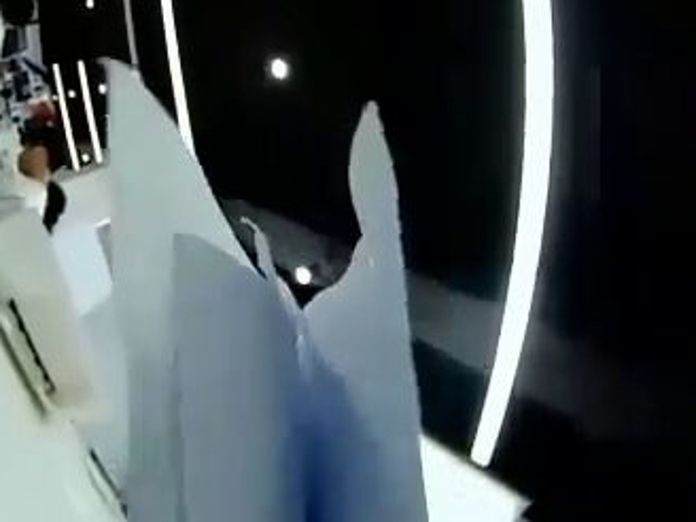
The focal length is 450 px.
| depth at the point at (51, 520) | 33 cm |
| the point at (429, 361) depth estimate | 320 cm |
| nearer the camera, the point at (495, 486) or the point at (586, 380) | the point at (586, 380) |
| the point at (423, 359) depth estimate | 324 cm |
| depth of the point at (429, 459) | 309 cm |
